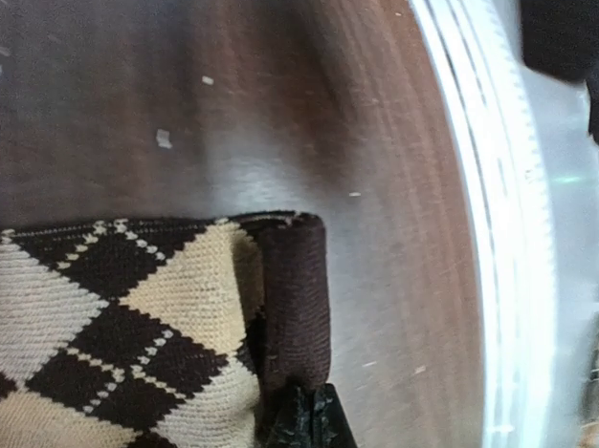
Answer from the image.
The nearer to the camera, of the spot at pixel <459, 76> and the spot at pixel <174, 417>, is the spot at pixel <174, 417>.
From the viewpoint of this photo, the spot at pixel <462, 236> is 14.8 cm away.
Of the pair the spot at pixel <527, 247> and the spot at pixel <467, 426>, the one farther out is the spot at pixel <527, 247>.
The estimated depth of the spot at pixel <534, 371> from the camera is 20.2 cm.
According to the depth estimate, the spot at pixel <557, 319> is 23.1 cm from the camera.
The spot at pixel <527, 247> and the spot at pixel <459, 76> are 12.8 cm apart.
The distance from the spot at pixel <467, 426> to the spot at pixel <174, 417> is 17.4 cm.
